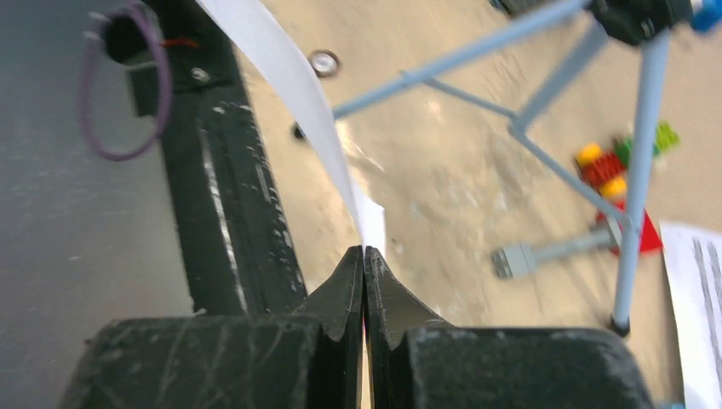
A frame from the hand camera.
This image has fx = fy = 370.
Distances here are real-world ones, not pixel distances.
- What's the distance between the spot at (x=174, y=233) and the spot at (x=509, y=42)?
- approx. 361 millimetres
- does the spot at (x=174, y=233) exceed 200 millimetres in distance from the camera
(Y/N)
- Y
- The spot at (x=396, y=136): more than 600 millimetres from the lens or not? (Y/N)
- N
- what is distance of the spot at (x=249, y=119) to the camera
- approx. 434 millimetres
- Distance from camera to the spot at (x=386, y=214) minus distance to the spot at (x=509, y=42): what is it?
- approx. 144 millimetres
- How far does the camera sit from the spot at (x=76, y=298)?
- approx. 363 millimetres
- distance from the spot at (x=76, y=298) to the spot at (x=249, y=119)?
- approx. 256 millimetres
- What's the depth of the spot at (x=318, y=217) in this frame?
- approx. 409 millimetres
